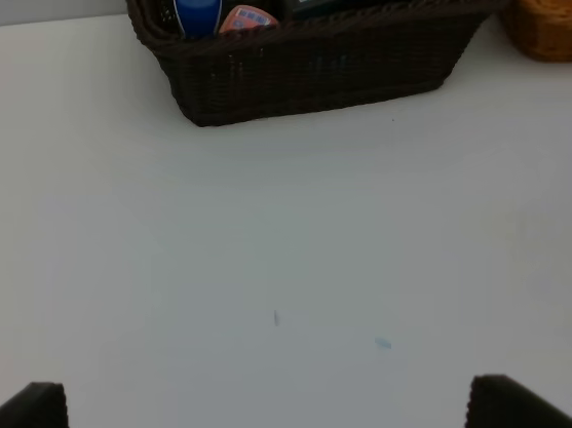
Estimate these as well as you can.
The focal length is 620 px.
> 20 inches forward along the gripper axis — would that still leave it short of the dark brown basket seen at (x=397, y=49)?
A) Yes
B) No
B) No
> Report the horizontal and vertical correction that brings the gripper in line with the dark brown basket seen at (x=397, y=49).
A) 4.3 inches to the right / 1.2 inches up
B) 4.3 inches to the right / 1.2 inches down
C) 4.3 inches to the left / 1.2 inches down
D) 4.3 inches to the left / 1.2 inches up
A) 4.3 inches to the right / 1.2 inches up
